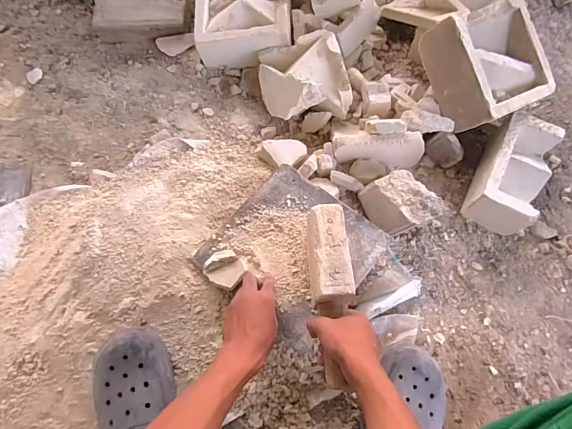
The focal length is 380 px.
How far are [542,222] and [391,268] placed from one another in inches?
11.88

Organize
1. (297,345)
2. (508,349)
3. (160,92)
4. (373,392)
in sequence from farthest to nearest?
(160,92) → (508,349) → (297,345) → (373,392)

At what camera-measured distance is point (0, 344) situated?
0.625m

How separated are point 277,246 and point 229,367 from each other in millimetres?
242

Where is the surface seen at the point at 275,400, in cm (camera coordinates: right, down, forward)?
(-1.6, 30.1, 61.5)

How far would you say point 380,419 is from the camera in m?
0.385

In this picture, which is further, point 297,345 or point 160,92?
point 160,92

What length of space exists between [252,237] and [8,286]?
17.31 inches

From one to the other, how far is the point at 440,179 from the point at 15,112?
0.924 metres

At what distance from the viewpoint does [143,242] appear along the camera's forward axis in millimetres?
636

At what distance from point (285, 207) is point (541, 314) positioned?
0.488 meters

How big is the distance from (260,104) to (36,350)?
61.3 cm

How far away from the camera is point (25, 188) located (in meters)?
0.757

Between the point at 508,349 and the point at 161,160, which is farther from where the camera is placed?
the point at 161,160

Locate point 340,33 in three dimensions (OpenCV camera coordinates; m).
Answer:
(0.115, -0.381, 0.800)

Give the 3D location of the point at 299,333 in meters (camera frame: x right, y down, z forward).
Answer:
(0.021, 0.184, 0.585)

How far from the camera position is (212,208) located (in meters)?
0.674

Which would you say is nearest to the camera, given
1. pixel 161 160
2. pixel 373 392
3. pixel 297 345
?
pixel 373 392

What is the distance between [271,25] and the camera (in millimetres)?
772

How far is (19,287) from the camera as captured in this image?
2.161 ft

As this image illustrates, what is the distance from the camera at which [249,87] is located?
841mm

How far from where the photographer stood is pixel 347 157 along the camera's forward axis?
2.421ft

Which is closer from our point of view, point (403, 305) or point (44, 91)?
point (403, 305)
